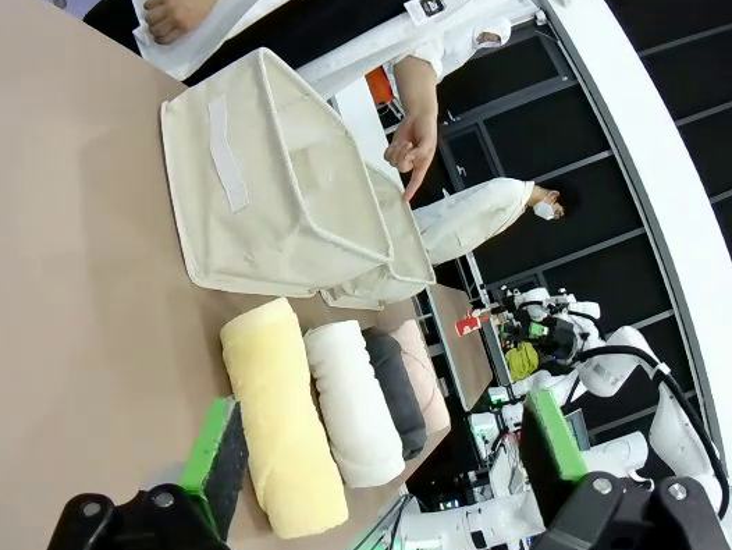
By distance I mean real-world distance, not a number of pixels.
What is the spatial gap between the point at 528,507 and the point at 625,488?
1033 millimetres

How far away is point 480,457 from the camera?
6.917ft

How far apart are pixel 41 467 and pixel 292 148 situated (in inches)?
21.76

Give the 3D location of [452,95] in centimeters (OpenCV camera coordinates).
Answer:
(86.8, -179.6, 477.8)

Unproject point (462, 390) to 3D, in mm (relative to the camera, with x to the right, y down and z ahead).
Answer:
(426, 512, 2162)

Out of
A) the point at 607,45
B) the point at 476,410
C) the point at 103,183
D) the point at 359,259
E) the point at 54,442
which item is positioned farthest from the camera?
the point at 607,45

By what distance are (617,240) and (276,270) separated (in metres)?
4.41

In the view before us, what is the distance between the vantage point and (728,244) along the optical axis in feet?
11.78

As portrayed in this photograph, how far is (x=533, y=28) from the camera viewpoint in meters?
4.44

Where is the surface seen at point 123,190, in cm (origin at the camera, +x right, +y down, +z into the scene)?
(-22.1, -7.6, 41.8)

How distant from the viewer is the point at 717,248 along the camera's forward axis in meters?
3.64

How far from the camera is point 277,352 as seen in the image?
0.46m

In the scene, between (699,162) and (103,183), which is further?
(699,162)

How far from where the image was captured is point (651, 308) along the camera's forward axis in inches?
160.04

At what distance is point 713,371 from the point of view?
3518 mm

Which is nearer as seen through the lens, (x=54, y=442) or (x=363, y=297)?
(x=54, y=442)

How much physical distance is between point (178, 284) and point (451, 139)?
184.56 inches

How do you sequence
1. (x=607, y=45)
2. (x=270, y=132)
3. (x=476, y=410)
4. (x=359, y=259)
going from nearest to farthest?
(x=270, y=132) → (x=359, y=259) → (x=476, y=410) → (x=607, y=45)

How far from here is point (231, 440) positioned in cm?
13.6

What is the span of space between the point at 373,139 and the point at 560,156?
11.201 ft

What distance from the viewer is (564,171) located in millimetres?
4416

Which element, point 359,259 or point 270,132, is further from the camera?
point 359,259

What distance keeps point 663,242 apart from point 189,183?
440.3 centimetres
